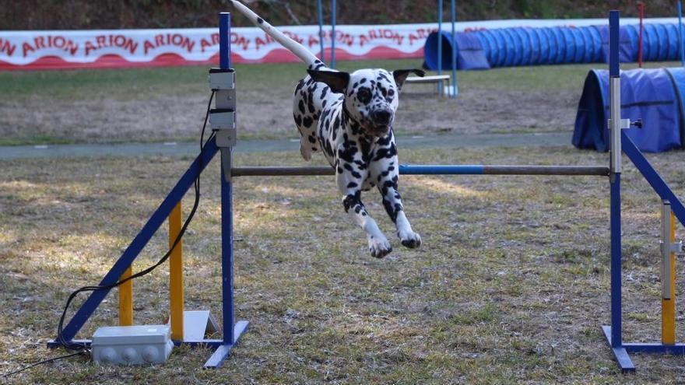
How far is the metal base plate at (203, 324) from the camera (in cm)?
527.3
